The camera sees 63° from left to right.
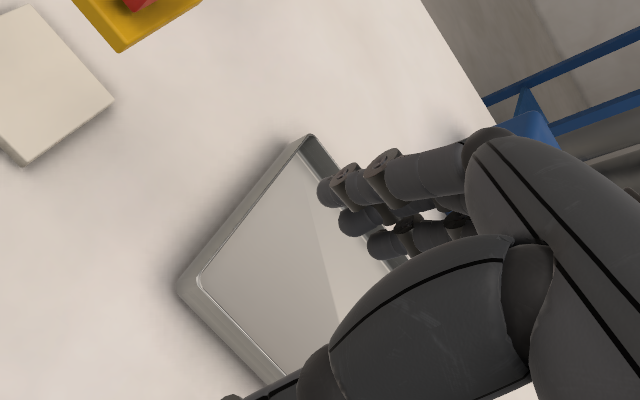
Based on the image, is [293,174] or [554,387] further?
[293,174]

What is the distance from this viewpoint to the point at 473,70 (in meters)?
3.283

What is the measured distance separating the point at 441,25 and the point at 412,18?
244.2cm

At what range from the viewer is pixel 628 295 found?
64 millimetres

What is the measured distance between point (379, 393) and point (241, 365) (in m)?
0.379

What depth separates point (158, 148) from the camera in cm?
44.3

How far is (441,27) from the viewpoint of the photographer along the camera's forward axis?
3119mm

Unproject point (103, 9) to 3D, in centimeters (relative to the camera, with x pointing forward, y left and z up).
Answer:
(25.4, 10.5, 9.3)

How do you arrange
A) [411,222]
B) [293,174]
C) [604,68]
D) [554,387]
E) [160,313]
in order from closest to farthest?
1. [554,387]
2. [411,222]
3. [160,313]
4. [293,174]
5. [604,68]

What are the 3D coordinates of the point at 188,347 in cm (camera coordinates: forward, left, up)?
(40.9, 10.3, -11.6)

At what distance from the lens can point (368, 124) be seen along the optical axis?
0.685 m

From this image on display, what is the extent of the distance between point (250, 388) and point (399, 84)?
504 mm

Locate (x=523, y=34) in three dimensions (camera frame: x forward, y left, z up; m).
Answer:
(4.289, -1.677, 1.364)

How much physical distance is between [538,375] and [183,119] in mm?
440

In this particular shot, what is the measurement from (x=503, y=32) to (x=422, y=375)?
14.066 feet

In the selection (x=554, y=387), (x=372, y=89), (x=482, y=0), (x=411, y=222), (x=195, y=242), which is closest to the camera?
(x=554, y=387)

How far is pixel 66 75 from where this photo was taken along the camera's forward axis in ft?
1.271

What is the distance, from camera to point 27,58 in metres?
0.370

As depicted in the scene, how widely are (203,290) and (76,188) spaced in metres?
0.120

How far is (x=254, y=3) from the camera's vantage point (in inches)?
23.22

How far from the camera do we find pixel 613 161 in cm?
268.4

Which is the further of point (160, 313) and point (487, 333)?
point (160, 313)

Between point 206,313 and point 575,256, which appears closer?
point 575,256
